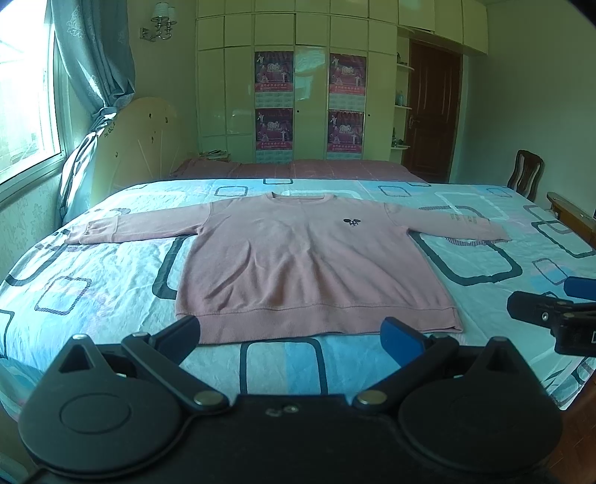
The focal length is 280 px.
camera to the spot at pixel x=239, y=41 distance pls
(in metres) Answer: 2.11
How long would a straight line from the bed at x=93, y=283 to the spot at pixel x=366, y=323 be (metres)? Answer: 0.48
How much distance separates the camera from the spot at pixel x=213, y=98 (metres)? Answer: 2.40
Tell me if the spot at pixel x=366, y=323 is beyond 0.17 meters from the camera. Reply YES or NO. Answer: YES
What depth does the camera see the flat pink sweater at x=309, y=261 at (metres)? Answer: 0.52
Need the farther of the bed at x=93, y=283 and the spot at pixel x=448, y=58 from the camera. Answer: spot at pixel x=448, y=58
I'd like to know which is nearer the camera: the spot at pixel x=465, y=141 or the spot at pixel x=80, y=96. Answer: spot at pixel x=80, y=96
